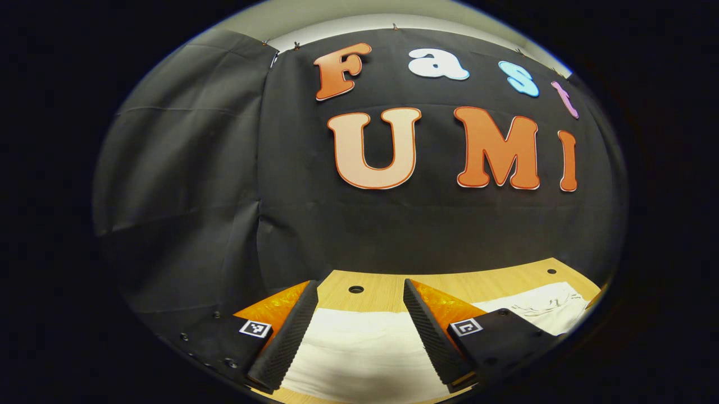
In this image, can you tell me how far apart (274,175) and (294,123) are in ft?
0.81

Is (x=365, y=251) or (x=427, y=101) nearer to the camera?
(x=427, y=101)

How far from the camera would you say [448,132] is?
1.630 feet

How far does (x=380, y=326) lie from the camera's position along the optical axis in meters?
0.37

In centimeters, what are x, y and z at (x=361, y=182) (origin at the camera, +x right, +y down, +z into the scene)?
(0.7, -9.1, 59.9)

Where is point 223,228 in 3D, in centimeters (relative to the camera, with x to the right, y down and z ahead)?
(-47.7, 9.2, 49.7)

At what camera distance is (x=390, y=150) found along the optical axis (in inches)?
22.20

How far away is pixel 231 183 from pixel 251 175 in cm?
9.3

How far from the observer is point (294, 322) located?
0.08m

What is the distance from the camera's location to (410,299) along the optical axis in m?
0.12

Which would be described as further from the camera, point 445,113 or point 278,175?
point 278,175

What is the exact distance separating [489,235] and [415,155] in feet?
1.42

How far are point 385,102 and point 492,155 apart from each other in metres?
0.43

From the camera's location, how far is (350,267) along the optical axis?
0.69 metres

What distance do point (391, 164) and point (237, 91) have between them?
2.465 feet

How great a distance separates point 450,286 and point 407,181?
462 mm

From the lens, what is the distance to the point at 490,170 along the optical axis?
1.561 feet

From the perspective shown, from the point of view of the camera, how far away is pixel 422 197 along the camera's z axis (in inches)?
22.43

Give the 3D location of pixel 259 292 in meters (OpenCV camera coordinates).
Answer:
(-0.409, 0.401, 0.571)

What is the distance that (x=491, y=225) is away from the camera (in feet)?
1.71
